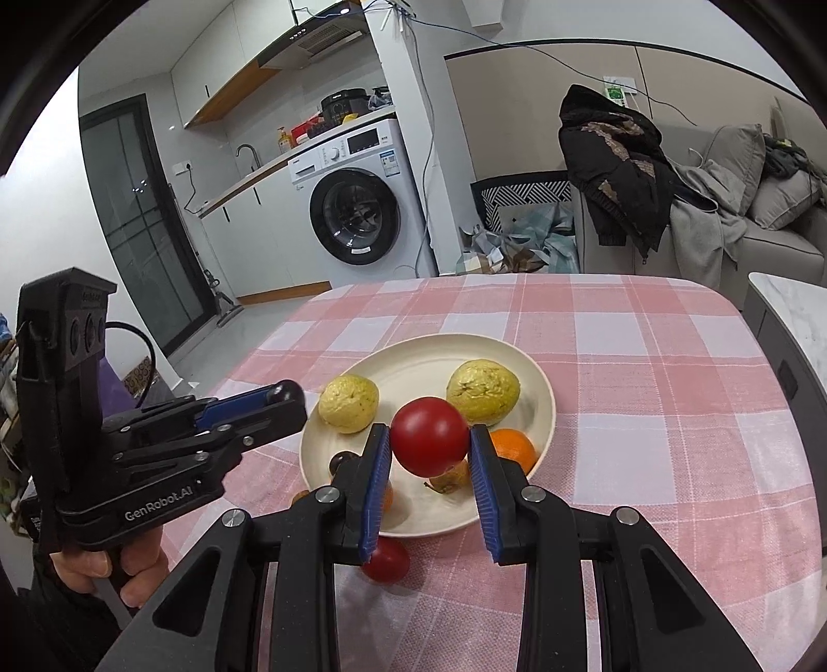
The cream plate @ 412,369 and the red tomato @ 429,432 are 20 centimeters apart.
The span of the red tomato @ 429,432 from edge to edge is 3 centimeters.
Of the cream plate and the red tomato @ 429,432, the camera is closer to the red tomato.
